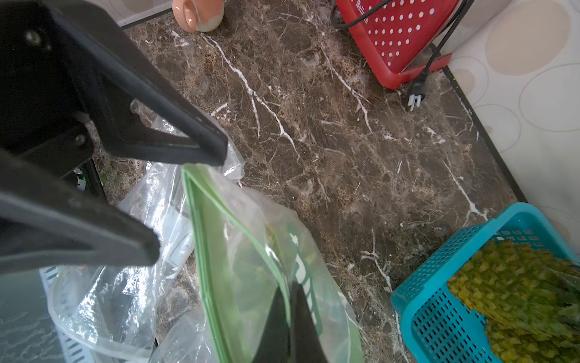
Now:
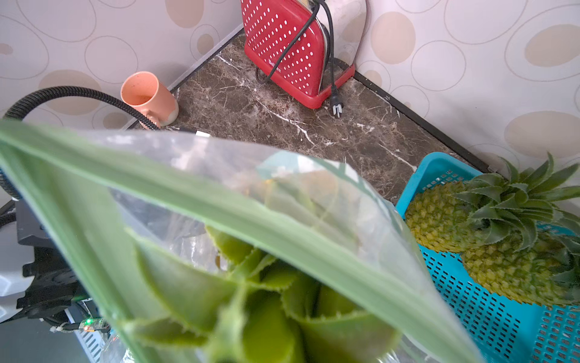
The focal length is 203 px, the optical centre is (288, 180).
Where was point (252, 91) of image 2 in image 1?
[319, 33]
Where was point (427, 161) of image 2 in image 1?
[515, 211]
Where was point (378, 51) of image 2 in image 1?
[492, 50]
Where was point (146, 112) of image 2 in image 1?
[184, 0]
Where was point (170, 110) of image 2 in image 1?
[213, 12]
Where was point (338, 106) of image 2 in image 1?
[418, 97]
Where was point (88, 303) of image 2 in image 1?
hidden
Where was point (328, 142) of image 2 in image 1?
[388, 136]
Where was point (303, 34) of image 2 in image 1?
out of view
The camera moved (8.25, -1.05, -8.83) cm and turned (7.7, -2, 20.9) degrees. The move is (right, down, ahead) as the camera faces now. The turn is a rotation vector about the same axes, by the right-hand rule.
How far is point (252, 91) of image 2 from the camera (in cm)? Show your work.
In image 1: (319, 33)
Lens distortion: small, but non-square pixels can throw off triangulation
Depth by eye ≈ 55.6 cm
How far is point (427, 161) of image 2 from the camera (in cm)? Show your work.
In image 1: (515, 211)
Lens distortion: small
Corrected for the turn = (515, 211) rotated by (-7.7, 2, -20.9) degrees = (533, 152)
Disparity in x = 533 - 427 = 106 px
Pixels from centre = 533 - 288 = 245 px
Depth = (focal length × move right - pixels from centre × move ahead) / disparity = (203 × 8.25 - 245 × (-8.83)) / 106 = (1674.75 - (-2163.35)) / 106 = 3838.1 / 106 = 36.2 cm
